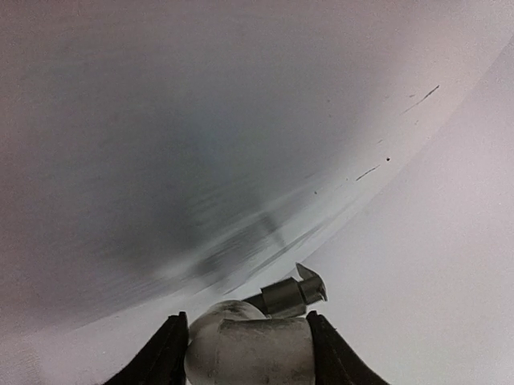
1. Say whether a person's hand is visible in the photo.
No, none visible
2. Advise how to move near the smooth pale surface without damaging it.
Move slowly and avoid scraping it
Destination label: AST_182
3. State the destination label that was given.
AST_182
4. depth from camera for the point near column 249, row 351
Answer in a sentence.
Seen from the camera, the point near column 249, row 351 lies at a depth of 72 millimetres.
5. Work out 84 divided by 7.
12
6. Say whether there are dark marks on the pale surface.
Yes, a few
